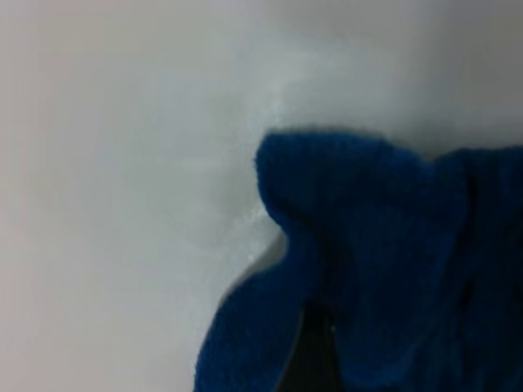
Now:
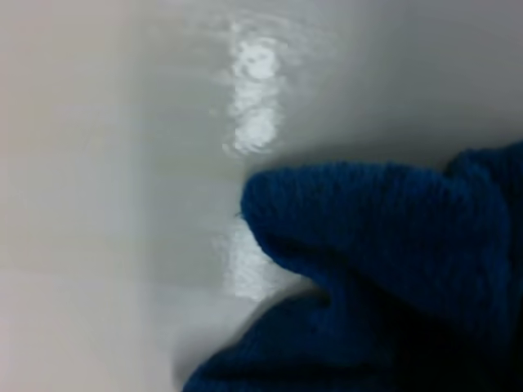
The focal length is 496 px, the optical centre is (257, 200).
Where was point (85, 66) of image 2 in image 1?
out of view
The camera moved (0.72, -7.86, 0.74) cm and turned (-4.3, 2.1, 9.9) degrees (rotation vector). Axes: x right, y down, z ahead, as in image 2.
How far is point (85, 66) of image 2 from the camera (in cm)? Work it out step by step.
Same point in image 1: out of view, so can't triangulate
Depth ≈ 11.0 cm
